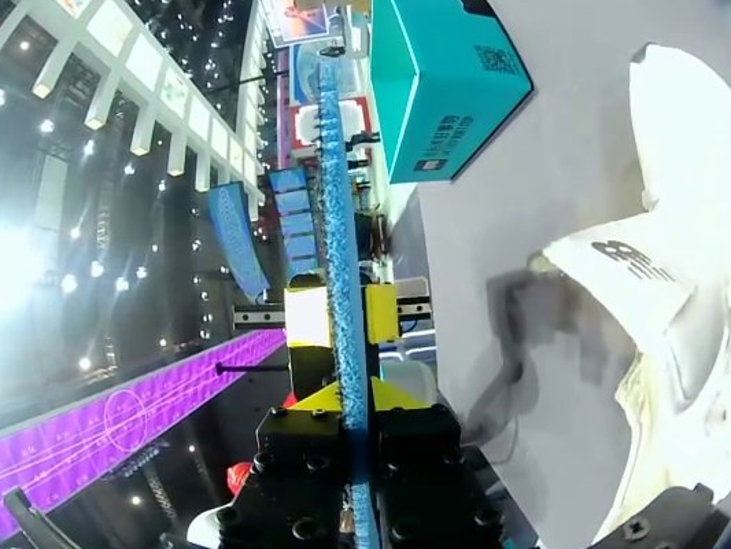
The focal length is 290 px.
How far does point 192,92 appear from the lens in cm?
557.8

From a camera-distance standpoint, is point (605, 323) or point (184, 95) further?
point (184, 95)

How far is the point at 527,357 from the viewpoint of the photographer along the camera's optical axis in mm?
361

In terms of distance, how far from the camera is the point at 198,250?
21.888 ft

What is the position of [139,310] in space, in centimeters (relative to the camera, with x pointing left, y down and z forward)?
(479.0, 77.5, 477.3)

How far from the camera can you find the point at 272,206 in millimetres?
7567

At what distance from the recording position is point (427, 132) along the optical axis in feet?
1.192

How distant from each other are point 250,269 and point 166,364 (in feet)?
10.914

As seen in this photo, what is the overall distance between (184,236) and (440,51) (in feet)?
24.688

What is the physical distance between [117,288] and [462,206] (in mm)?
6309

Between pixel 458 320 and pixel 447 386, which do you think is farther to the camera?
pixel 447 386

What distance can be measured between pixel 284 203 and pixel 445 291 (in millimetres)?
7309

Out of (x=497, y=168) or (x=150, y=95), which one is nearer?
(x=497, y=168)

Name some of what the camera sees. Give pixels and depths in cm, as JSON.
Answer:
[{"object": "insole", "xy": [336, 234], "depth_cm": 7.9}]

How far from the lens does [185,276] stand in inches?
246.31

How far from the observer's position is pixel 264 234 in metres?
7.526

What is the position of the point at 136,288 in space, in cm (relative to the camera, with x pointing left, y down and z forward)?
(480.5, 30.4, 472.7)

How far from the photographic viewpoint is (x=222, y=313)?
24.892ft
